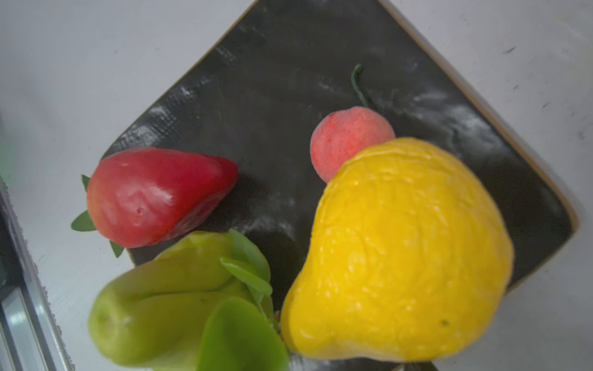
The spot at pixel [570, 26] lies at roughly 0.149 meters from the camera.
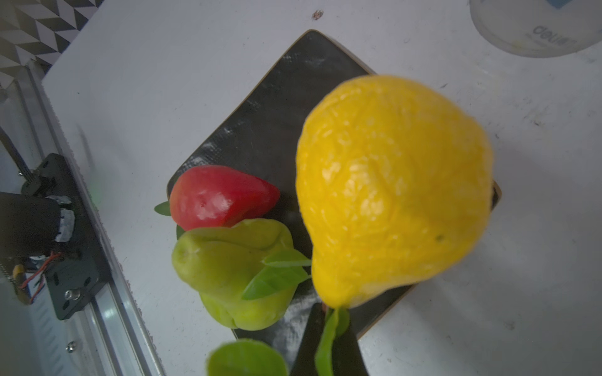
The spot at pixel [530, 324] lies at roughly 0.129 meters from the camera.
